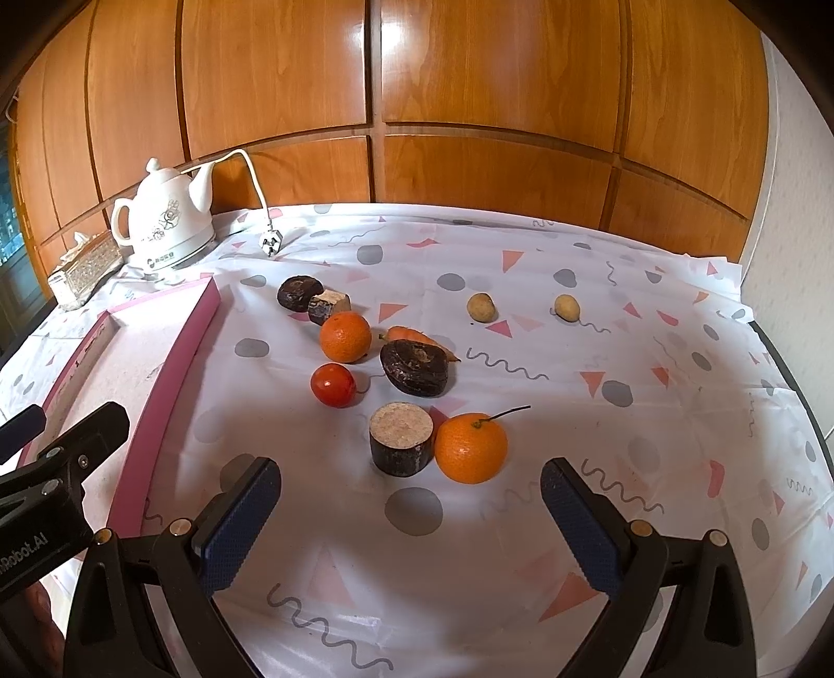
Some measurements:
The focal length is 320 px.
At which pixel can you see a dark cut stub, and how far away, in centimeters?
x=402, y=438, 16.4 centimeters
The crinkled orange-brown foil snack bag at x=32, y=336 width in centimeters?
No crinkled orange-brown foil snack bag in view, so I can't say.
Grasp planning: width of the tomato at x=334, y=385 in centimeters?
The tomato at x=334, y=385 has a width of 3.0 centimeters.
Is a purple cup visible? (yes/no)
No.
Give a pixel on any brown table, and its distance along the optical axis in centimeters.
I can't see the brown table here.
